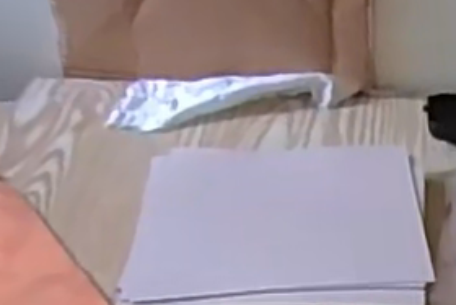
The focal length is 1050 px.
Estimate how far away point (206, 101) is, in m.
0.875
